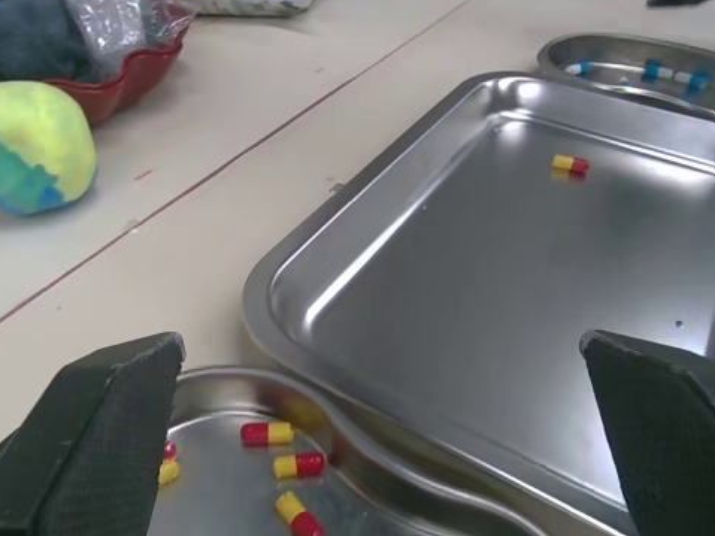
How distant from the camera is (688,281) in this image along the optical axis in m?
0.29

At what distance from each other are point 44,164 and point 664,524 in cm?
29.8

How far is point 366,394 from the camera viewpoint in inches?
8.09

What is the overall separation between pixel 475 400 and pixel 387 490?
57 millimetres

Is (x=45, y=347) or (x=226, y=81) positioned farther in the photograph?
(x=226, y=81)

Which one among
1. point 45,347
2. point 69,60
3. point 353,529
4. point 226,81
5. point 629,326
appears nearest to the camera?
point 353,529

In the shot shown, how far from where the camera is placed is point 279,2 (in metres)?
0.52

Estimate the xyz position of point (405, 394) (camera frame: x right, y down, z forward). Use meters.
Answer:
(0.019, 0.050, 0.229)

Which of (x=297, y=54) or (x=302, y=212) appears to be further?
(x=297, y=54)

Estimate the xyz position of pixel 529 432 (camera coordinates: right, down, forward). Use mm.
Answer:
(64, 62, 219)

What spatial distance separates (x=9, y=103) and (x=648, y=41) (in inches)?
17.91

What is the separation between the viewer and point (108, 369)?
75 millimetres

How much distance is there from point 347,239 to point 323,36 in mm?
292

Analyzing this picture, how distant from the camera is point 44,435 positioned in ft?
0.21

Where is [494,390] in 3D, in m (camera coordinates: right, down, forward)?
(0.055, 0.049, 0.234)

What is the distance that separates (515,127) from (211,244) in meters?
0.23

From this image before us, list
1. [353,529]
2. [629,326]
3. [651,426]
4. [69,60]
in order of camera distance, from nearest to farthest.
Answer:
[651,426]
[353,529]
[629,326]
[69,60]

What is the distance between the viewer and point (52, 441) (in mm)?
62

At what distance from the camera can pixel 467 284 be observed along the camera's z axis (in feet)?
0.93

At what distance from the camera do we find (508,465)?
18.8 centimetres

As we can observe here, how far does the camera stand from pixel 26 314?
10.02 inches

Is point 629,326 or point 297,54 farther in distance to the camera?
point 297,54

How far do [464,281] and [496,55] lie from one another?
0.28m
